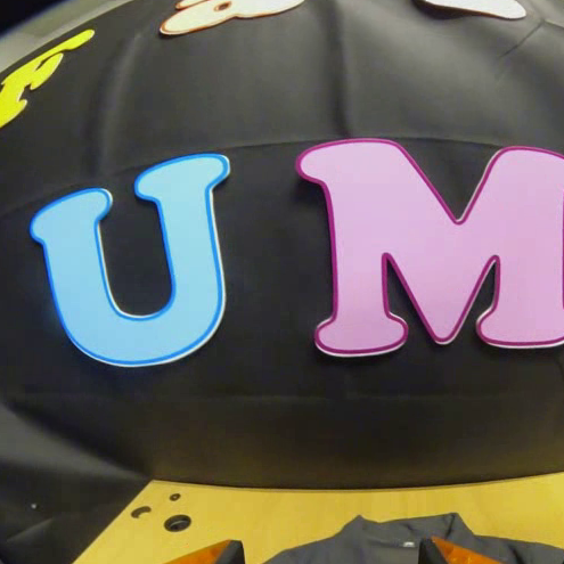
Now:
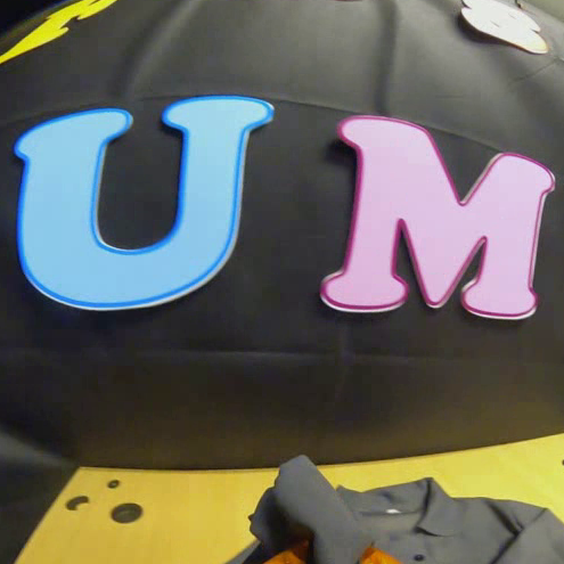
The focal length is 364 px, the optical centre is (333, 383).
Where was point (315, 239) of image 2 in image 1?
[302, 285]
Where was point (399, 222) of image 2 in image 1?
[385, 257]
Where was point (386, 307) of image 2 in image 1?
[386, 348]
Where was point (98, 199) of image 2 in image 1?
[107, 274]
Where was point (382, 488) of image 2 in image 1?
[402, 520]
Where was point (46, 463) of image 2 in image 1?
[124, 476]
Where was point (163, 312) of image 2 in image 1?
[181, 366]
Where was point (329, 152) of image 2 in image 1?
[297, 191]
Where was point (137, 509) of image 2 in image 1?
[187, 520]
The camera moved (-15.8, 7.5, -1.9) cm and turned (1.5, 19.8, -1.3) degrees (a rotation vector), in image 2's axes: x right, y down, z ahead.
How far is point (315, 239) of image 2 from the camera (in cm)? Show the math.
In image 1: (302, 285)
Lens distortion: too large to triangulate
Depth by eye ~ 41.1 cm
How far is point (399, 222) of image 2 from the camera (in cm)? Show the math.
In image 1: (385, 257)
Lens distortion: too large to triangulate
Depth by eye ~ 41.6 cm
